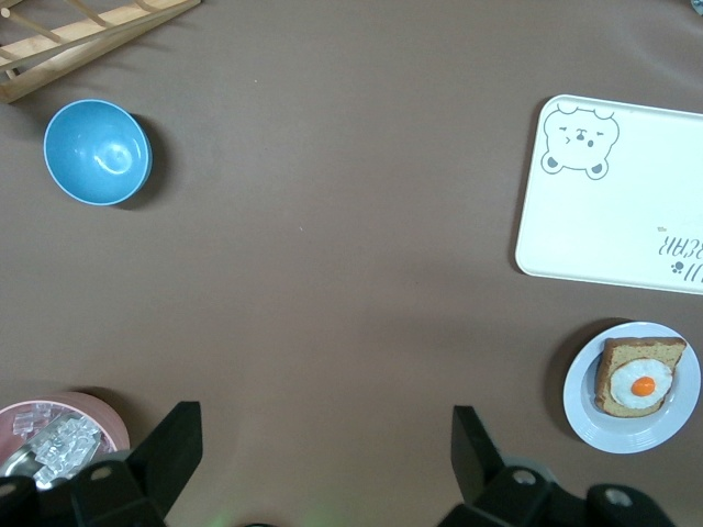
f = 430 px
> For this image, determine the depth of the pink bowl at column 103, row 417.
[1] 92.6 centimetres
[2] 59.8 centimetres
[2]
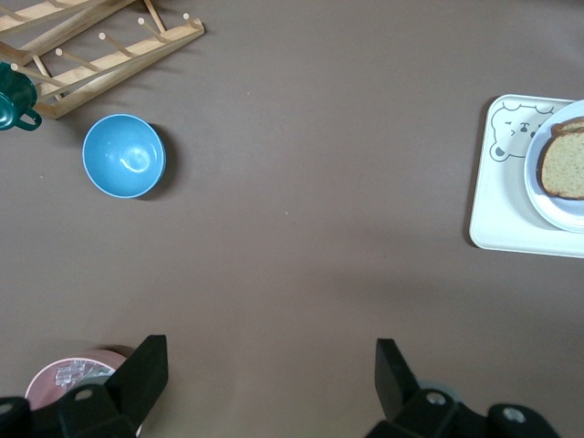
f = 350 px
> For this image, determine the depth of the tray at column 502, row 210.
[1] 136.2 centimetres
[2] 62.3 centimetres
[2]
